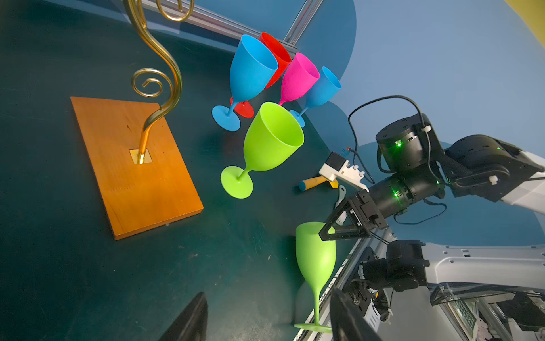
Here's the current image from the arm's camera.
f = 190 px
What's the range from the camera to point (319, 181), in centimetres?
Around 54.0 cm

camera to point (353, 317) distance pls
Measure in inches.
Around 2.9 in

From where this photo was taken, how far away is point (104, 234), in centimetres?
Around 24.2 cm

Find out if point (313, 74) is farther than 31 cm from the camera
Yep

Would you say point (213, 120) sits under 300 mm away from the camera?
Nope

